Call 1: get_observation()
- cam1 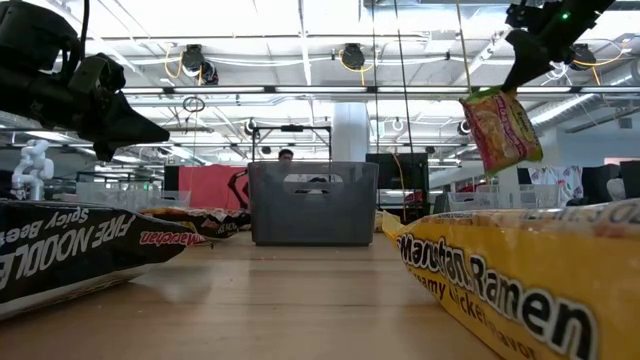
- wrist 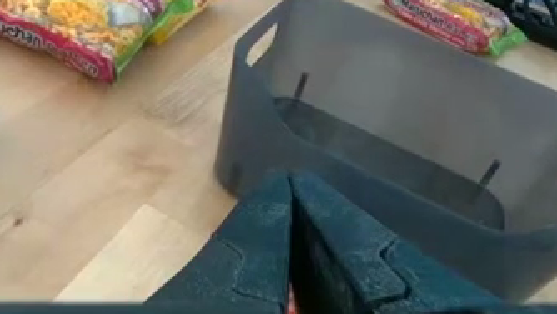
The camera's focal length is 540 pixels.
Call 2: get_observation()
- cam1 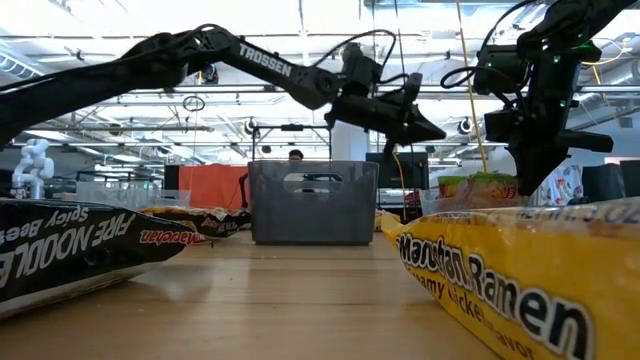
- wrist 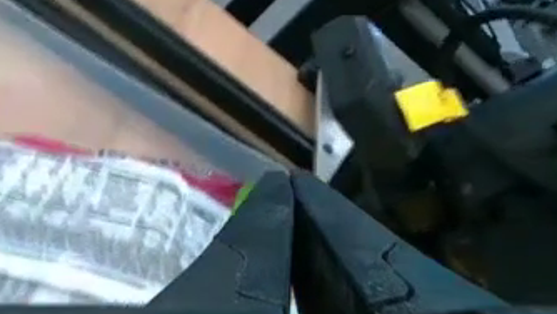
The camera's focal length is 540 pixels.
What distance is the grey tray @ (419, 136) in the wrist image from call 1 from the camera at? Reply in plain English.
I'd estimate 39.0 cm.

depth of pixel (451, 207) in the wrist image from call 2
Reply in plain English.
Pixel (451, 207) in the wrist image from call 2 sits about 21.3 cm away.

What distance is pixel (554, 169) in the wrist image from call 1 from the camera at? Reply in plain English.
Roughly 34.0 cm from the viewpoint.

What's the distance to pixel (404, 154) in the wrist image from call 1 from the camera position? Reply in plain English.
Roughly 39.2 cm.

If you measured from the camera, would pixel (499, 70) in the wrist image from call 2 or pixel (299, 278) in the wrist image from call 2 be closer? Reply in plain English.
Pretty sure it's pixel (299, 278) in the wrist image from call 2.

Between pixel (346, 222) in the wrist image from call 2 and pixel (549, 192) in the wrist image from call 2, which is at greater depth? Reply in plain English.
Pixel (549, 192) in the wrist image from call 2 is more distant.

